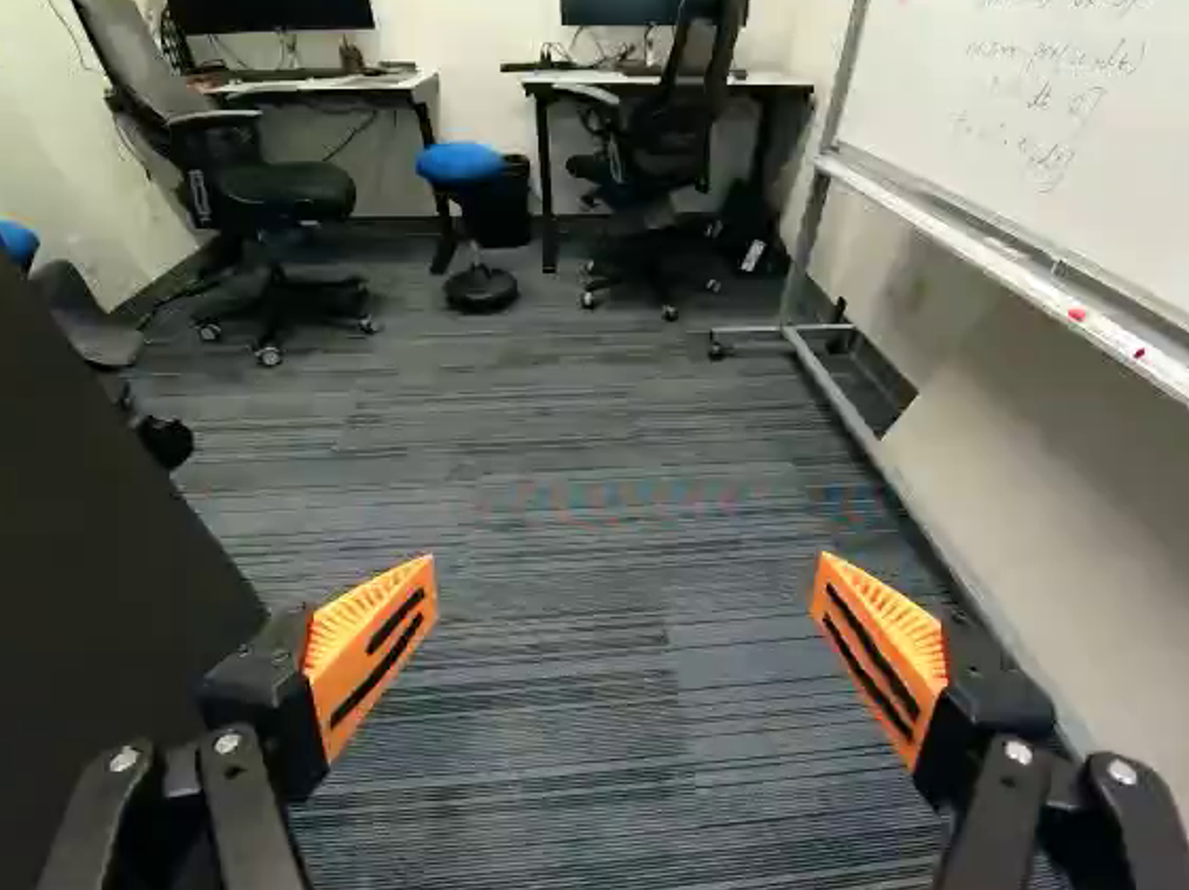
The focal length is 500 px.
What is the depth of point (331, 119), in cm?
257.6
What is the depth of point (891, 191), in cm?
121.0
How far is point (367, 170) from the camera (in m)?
2.748
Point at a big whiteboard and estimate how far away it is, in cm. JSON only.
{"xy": [1067, 77], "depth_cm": 76.1}
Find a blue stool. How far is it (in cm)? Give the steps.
Location: (469, 172)
Endpoints: (472, 143), (472, 312)
Size in pixels = 312 - 143 = 169 px
True size ≈ 64.4 cm
Depth = focal length · true size / size in pixels = 500 · 64.4 / 169 = 190.5 cm
